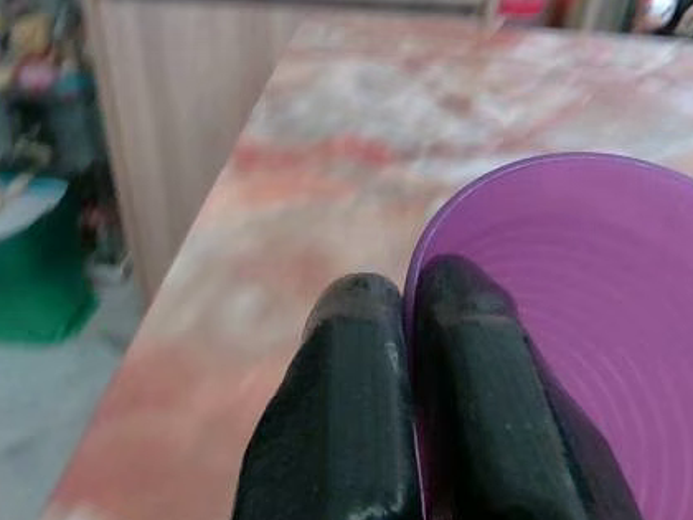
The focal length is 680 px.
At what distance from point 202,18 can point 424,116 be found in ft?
1.724

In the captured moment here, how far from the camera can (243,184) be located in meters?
0.435

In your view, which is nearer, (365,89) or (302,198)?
(302,198)

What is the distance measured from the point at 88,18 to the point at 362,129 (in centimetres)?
63.0

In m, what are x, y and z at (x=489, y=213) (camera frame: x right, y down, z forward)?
(0.026, -0.008, 0.121)

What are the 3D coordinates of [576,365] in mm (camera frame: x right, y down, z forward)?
(44, 20, 130)

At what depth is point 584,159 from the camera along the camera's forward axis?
0.117m

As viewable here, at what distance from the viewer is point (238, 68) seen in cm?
98.1

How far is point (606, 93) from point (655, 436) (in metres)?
0.573

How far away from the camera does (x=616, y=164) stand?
0.385 ft

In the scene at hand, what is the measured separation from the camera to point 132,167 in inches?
42.60

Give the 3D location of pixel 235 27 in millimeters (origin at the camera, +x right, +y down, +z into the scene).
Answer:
(-158, -329, 948)

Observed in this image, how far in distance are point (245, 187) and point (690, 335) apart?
339 millimetres

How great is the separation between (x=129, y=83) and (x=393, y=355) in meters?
1.030

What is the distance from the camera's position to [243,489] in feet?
0.210

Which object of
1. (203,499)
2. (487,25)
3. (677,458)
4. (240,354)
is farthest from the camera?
(487,25)

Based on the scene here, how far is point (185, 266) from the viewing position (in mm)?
354

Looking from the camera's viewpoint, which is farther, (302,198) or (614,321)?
(302,198)

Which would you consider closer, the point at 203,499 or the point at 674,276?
the point at 674,276

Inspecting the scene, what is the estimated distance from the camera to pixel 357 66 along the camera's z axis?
0.656m

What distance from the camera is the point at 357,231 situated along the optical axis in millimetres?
392

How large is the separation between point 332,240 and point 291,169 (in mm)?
94

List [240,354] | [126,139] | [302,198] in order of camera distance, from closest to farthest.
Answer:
[240,354] → [302,198] → [126,139]
